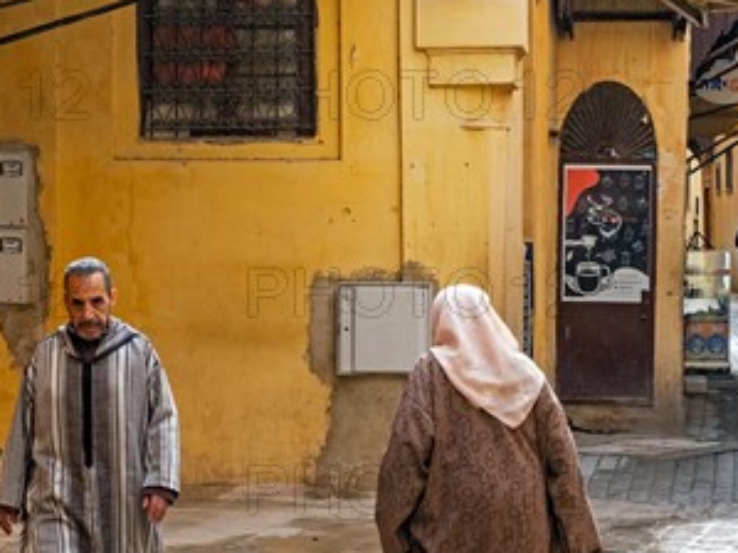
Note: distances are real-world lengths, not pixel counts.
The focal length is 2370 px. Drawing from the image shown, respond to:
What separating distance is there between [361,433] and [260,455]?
62 centimetres

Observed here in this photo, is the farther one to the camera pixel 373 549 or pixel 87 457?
pixel 373 549

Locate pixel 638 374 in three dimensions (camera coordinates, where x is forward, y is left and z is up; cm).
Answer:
(1876, -214, -77)

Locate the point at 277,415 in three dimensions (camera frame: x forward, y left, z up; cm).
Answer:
(1395, 54, -82)

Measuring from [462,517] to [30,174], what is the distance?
22.7 feet

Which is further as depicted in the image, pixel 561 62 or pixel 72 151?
pixel 561 62

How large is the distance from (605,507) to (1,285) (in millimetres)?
3733

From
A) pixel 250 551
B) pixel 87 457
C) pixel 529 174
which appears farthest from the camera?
pixel 529 174

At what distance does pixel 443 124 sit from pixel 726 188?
124 feet

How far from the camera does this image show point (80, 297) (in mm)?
8156

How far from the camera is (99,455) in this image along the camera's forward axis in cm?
817

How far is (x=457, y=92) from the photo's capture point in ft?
45.4

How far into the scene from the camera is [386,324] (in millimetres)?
13699

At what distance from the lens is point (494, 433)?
7496mm

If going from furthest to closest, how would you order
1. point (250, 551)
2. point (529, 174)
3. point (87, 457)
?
point (529, 174) → point (250, 551) → point (87, 457)

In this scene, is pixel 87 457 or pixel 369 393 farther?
pixel 369 393

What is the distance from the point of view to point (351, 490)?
13964 mm

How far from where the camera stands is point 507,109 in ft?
45.7

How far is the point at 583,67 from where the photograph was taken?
1899cm

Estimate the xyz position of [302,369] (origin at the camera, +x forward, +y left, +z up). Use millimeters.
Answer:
(13910, 390, -542)

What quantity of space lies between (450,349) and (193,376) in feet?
21.6

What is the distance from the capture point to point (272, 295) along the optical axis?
1390 centimetres

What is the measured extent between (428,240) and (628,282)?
5415 millimetres
